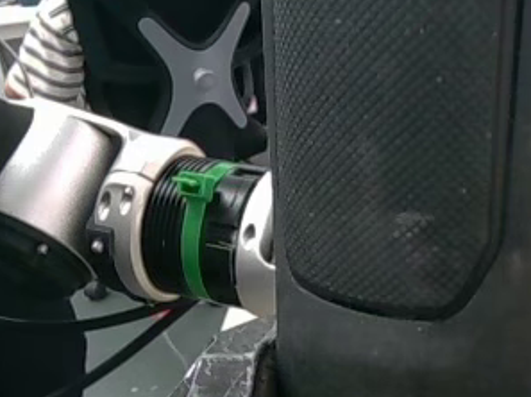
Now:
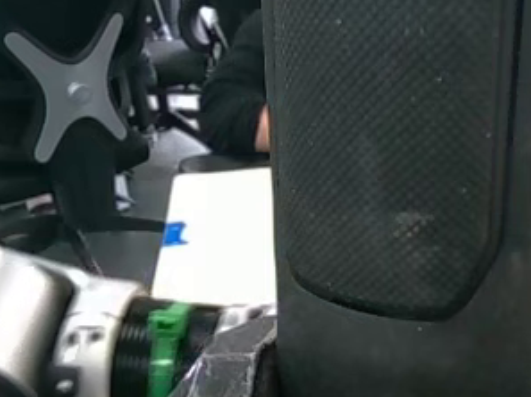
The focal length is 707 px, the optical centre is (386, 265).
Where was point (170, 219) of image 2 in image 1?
hidden
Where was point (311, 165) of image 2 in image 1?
on the gripper
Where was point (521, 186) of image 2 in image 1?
on the gripper
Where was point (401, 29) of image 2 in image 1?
on the gripper
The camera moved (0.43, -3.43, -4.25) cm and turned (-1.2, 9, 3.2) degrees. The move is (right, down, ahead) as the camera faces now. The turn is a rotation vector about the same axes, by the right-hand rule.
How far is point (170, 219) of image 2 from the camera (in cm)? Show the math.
Same point in image 1: hidden, so can't triangulate
Depth by eye: about 57.3 cm
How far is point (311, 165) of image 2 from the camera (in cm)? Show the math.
Same point in image 1: it moves with the camera, so can't triangulate
Depth by eye: about 6.7 cm
